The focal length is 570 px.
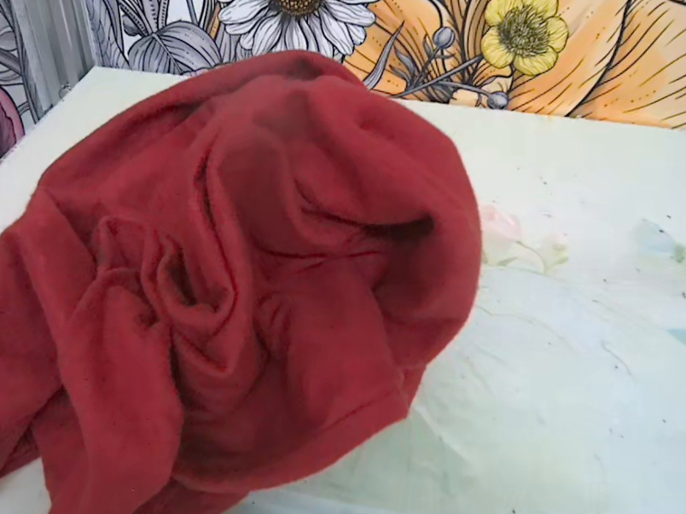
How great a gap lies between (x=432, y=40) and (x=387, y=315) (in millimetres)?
299

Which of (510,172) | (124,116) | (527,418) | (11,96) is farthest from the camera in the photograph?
(11,96)

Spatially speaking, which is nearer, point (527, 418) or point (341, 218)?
point (341, 218)

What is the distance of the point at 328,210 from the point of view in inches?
6.80

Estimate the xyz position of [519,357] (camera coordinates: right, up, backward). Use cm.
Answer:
(7.6, -4.1, -26.2)

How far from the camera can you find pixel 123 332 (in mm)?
166

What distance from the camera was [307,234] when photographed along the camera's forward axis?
6.95 inches

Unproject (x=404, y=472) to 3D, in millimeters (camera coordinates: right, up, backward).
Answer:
(22, -75, -219)

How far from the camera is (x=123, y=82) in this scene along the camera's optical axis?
42.1cm

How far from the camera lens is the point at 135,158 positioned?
0.837 feet

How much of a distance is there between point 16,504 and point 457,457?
0.16 m

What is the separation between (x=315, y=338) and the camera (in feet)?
0.58

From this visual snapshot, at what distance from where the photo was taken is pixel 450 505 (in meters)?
0.21

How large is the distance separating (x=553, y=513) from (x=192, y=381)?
13.7 cm

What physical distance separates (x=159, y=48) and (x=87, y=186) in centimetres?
24.6

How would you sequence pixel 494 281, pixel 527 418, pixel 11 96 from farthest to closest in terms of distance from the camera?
pixel 11 96
pixel 494 281
pixel 527 418

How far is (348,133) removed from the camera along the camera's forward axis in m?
0.16

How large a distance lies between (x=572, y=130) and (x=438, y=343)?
10.46 inches

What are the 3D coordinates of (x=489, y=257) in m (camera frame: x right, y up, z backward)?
(0.075, 0.000, -0.309)

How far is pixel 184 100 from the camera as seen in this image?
0.26 meters

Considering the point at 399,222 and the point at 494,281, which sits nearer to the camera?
the point at 399,222

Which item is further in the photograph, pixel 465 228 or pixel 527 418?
pixel 527 418

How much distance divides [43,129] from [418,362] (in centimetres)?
30.4
